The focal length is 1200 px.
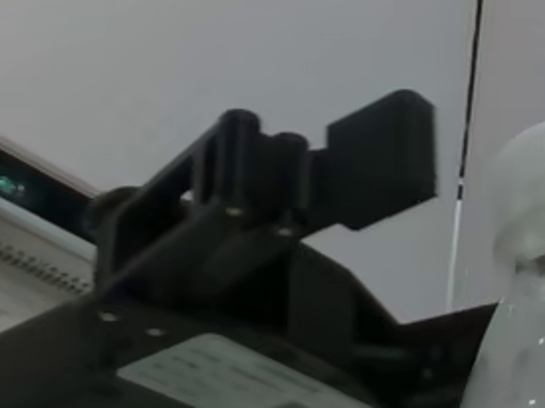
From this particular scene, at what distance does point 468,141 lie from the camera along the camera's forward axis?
90.6 cm

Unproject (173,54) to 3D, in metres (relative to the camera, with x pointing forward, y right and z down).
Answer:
(0.839, -0.067, -0.101)

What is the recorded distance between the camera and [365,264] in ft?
2.859

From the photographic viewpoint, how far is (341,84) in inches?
34.54

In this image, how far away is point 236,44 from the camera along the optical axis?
85.4 centimetres

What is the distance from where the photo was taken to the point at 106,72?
822 mm

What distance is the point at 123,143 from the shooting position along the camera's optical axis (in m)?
0.822

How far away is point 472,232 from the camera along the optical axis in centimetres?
88.1

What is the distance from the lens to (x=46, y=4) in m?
0.814

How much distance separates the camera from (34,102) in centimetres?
80.5
